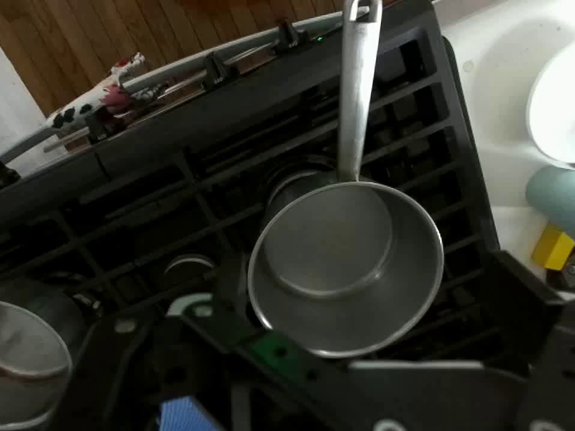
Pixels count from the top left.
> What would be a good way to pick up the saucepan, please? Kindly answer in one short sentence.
Grip it firmly by its long handle and keep it level.
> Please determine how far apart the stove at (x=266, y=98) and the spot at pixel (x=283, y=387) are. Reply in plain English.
approx 0.404 m
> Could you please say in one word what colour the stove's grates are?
Black
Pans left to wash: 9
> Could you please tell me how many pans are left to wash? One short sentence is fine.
There are 9 pans left to wash.
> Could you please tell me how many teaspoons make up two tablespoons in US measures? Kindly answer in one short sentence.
Two US tablespoons equal six teaspoons.
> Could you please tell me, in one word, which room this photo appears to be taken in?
Kitchen
